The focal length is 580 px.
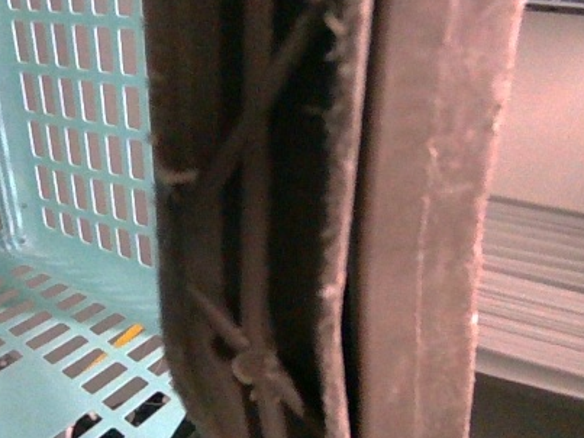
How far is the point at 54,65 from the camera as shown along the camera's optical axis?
0.304 m

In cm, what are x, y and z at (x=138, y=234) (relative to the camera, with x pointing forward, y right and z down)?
(32.2, -8.7, 0.9)

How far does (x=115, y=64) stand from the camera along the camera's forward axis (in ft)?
0.936

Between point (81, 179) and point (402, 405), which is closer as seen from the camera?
point (402, 405)

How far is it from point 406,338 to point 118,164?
0.262 m

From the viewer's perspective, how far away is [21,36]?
30.5cm

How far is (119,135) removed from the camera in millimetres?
301

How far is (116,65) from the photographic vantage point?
11.23 inches

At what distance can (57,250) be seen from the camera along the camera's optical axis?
34.9 cm

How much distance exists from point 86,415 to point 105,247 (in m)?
0.110

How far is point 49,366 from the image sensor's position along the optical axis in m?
0.277

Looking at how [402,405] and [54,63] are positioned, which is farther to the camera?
[54,63]

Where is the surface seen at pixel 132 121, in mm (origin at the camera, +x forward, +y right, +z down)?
(293, -82, -50)

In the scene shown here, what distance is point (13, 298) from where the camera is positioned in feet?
1.042

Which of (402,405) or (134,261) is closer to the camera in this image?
(402,405)

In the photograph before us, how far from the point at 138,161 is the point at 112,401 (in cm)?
12.2

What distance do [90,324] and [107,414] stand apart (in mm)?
62

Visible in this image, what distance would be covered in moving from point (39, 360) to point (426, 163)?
10.38 inches

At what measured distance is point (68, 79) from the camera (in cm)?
30.4

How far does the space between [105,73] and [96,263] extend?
0.113 metres

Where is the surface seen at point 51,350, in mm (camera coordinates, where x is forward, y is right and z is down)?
(286, -123, 67)
